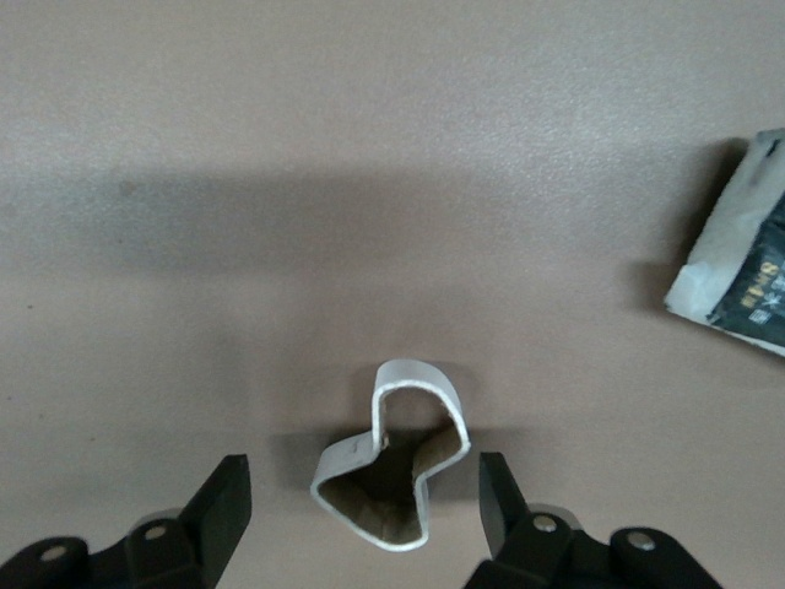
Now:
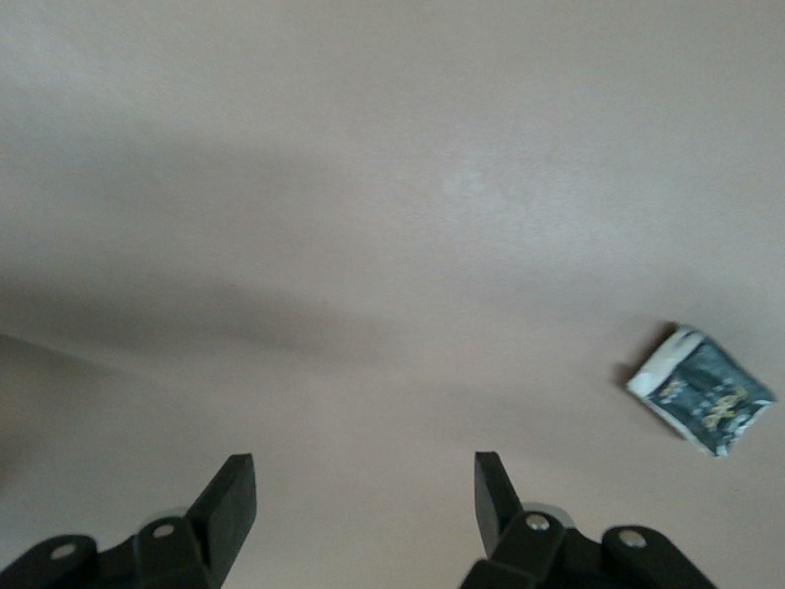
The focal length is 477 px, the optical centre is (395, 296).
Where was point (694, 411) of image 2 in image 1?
out of view
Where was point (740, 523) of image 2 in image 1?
out of view
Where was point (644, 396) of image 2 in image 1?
[703, 319]
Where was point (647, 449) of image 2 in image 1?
[757, 423]
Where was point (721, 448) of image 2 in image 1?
out of view
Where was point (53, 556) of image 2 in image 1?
on the gripper
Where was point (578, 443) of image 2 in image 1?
[600, 444]
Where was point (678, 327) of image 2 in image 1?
[750, 142]
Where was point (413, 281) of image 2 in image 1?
[154, 222]
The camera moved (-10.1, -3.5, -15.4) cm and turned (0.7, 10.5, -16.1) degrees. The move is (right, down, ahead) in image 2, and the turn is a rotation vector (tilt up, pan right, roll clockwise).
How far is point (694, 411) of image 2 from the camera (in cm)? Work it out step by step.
In image 1: out of view, so can't triangulate
Depth by eye ≈ 28.5 cm
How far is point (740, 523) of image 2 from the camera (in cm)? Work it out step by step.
In image 1: out of view, so can't triangulate
Depth by eye ≈ 34.3 cm
